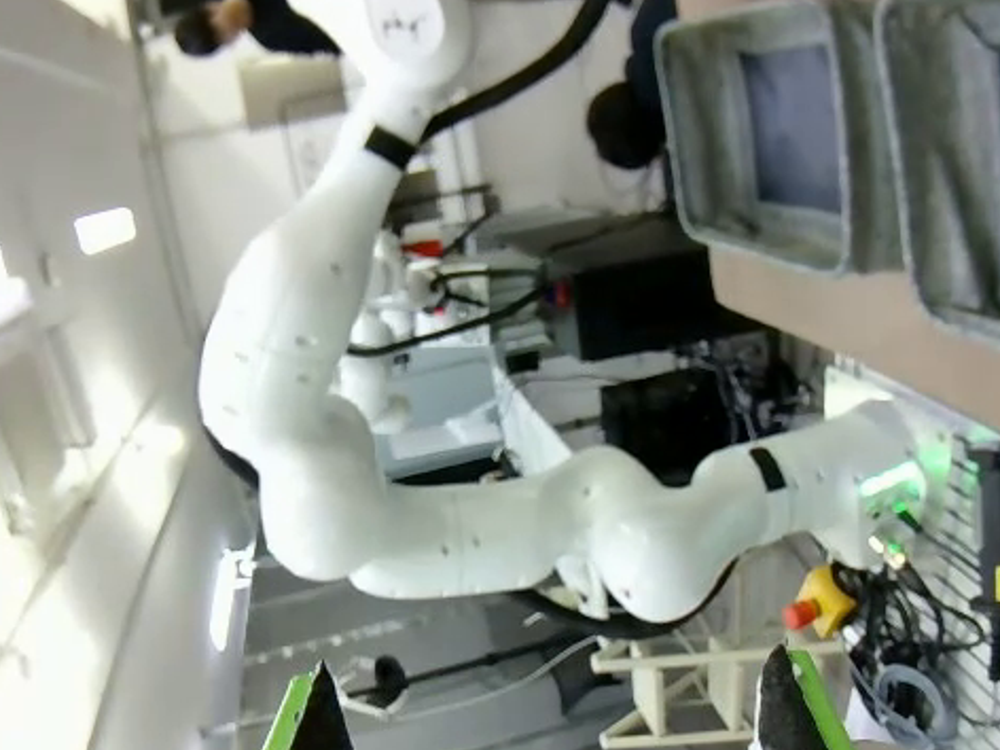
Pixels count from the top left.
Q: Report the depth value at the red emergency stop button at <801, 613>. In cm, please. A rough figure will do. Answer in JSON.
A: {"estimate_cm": 101}
